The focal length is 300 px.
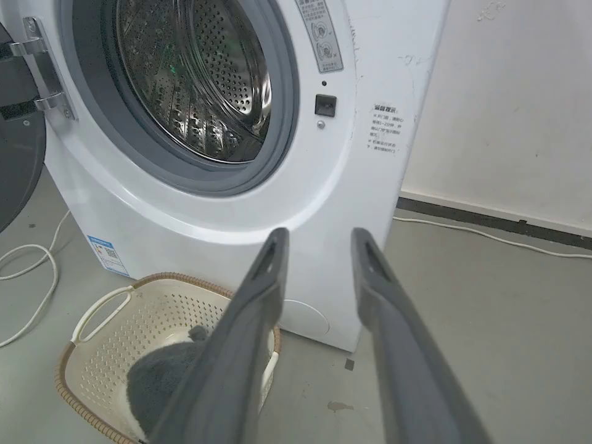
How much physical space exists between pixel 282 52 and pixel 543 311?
788mm

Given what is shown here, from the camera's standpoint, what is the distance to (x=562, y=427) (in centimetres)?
48.5

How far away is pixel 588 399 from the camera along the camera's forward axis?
1.689 ft

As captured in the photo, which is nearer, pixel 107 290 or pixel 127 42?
pixel 127 42

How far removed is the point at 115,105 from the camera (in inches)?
18.56

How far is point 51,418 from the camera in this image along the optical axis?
522mm

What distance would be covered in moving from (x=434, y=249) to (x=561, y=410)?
1.384ft

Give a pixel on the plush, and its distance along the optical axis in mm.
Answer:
[164,377], 448 mm

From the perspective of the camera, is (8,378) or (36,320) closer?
(8,378)

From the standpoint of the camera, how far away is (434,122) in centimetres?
77.2

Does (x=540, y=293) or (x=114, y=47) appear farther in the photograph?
(x=540, y=293)

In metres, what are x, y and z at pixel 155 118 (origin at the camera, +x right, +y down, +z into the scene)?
(-0.246, -0.182, 0.534)

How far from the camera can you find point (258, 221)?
1.526ft

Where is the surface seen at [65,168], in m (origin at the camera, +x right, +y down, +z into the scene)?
(-0.405, -0.094, 0.538)

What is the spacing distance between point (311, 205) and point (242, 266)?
0.191m

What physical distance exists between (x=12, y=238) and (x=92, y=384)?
637 mm

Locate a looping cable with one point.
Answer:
(21,268)

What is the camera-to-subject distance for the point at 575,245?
31.15 inches

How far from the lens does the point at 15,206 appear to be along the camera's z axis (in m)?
0.473
